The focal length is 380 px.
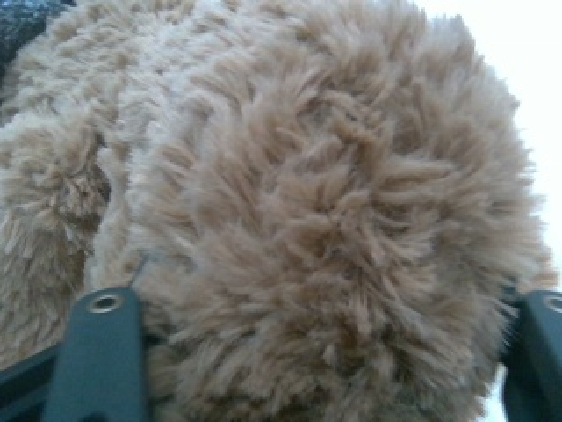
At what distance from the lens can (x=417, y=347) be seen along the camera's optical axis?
0.068 meters

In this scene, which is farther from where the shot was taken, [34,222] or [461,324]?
[34,222]

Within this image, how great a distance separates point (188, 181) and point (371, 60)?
0.043 metres

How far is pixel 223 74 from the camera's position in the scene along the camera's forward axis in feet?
0.253

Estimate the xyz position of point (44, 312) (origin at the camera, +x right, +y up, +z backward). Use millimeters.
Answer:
(-62, -26, -98)

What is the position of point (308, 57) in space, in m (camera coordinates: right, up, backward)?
(0.005, 0.030, -0.075)

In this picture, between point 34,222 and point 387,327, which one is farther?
point 34,222

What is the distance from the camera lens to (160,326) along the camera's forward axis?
7.1 cm

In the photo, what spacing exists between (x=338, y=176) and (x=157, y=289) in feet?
0.134

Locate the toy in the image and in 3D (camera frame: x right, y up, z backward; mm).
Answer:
[317,203], at (7, 1, -70)

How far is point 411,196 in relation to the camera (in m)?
0.070

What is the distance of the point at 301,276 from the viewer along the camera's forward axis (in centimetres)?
6.8

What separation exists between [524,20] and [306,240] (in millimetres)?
348

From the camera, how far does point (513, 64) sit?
27.0cm

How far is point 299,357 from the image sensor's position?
0.220 feet

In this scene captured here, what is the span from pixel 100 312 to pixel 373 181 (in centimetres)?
5.5

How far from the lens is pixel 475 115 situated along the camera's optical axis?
7.4 centimetres
